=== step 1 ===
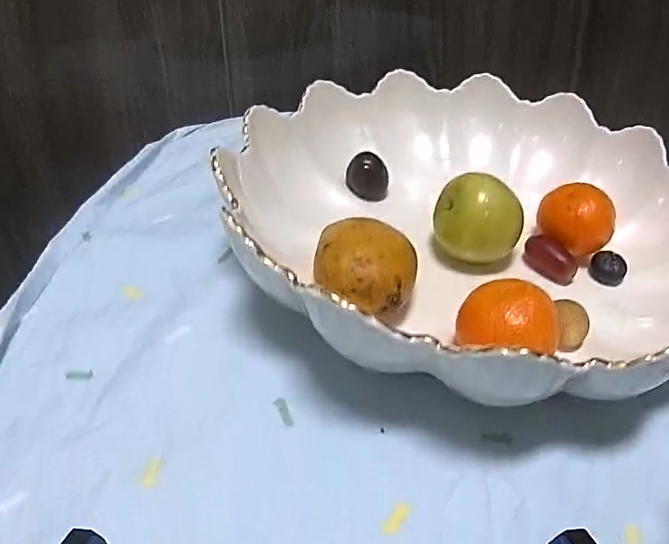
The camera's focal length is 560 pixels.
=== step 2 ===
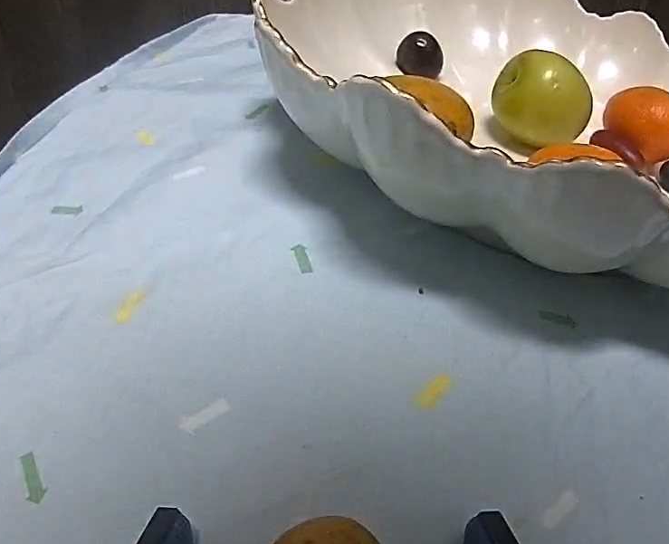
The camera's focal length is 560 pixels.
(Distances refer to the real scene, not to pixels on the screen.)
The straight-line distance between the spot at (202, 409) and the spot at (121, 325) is 0.043 m.
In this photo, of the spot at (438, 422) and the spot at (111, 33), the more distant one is the spot at (111, 33).
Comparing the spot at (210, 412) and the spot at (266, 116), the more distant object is the spot at (266, 116).
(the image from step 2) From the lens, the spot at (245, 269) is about 0.185 m away.
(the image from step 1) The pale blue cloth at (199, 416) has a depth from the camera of 0.223 m.
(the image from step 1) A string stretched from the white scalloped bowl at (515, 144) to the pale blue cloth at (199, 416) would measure 0.277 m.
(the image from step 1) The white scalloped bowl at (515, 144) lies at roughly 0.368 m from the camera.
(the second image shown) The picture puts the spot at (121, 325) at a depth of 0.163 m.
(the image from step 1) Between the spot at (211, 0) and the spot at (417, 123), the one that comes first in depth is the spot at (417, 123).
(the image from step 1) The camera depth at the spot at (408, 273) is 0.249 m.
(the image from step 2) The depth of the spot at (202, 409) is 0.141 m.
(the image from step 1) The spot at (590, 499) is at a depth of 0.188 m.
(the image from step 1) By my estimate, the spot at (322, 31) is 0.522 m from the camera.
